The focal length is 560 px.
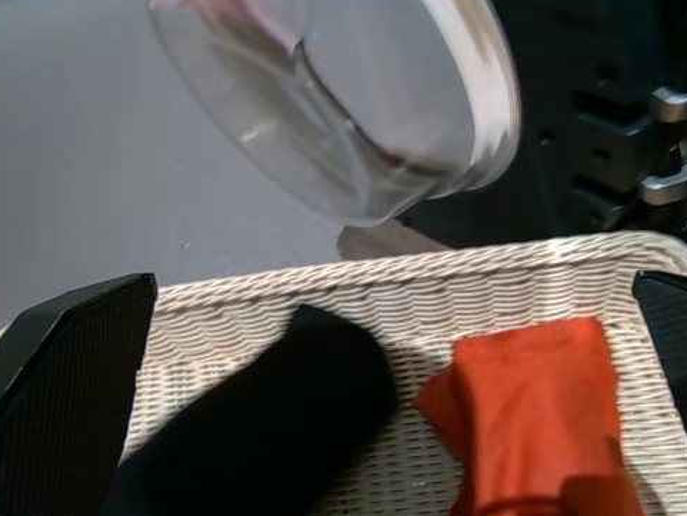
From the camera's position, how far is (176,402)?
1.193 ft

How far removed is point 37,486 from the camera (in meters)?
0.068

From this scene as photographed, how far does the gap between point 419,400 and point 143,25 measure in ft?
4.558

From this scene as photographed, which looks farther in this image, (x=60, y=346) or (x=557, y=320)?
(x=557, y=320)

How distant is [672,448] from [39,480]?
1.144 ft

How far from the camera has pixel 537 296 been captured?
0.324m

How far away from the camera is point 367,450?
34.6 cm

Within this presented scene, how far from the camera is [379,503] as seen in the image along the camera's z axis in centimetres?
33.1

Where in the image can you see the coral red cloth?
[543, 432]

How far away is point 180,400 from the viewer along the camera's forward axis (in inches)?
14.31

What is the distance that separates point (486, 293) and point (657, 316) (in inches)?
8.82

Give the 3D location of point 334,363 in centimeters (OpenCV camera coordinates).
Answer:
(-0.5, 6.5, 34.6)

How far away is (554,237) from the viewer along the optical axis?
1.110 ft

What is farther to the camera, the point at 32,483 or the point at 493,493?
the point at 493,493

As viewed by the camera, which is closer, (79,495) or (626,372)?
(79,495)

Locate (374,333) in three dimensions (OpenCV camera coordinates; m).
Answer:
(0.019, 0.046, 0.345)

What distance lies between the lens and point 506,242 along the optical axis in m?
0.379

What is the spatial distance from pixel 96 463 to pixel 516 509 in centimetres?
25.3
